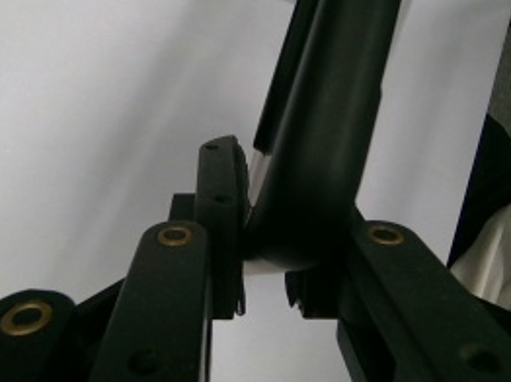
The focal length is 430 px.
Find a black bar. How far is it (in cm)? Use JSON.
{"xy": [301, 215], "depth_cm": 7.6}
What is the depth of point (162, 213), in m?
0.223
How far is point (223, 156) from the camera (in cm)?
11.6
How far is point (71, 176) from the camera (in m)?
0.223
